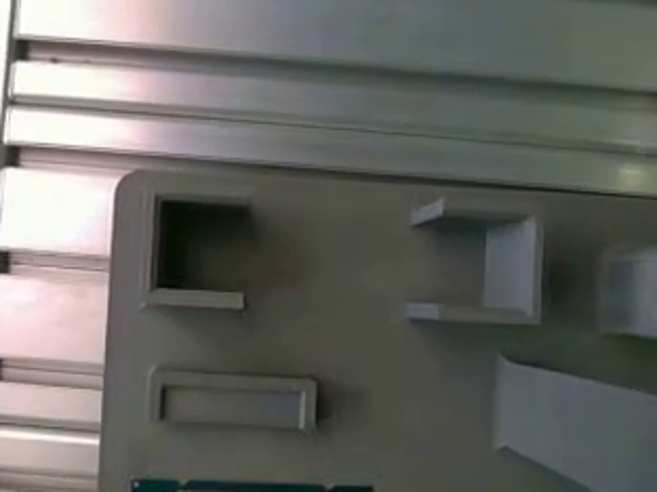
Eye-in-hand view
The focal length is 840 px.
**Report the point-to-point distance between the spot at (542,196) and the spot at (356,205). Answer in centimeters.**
About 6.8 cm, straight-line.

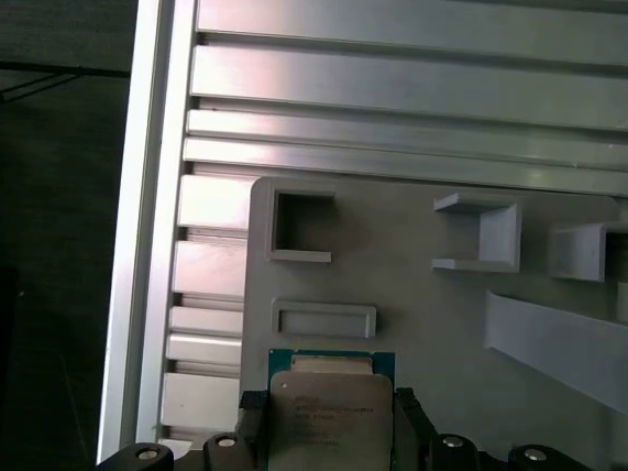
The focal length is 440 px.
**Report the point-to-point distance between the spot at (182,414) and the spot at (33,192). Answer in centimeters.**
About 109.6 cm, straight-line.

